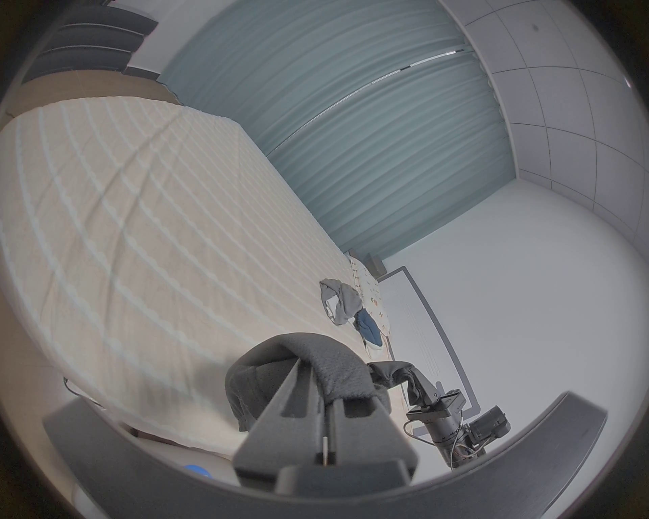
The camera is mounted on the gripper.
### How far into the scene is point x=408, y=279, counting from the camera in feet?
5 ft

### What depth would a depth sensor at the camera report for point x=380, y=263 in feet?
7 ft

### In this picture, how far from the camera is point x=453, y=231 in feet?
6 ft

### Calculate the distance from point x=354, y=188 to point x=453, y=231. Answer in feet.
4 ft

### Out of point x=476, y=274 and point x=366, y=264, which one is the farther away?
point x=366, y=264

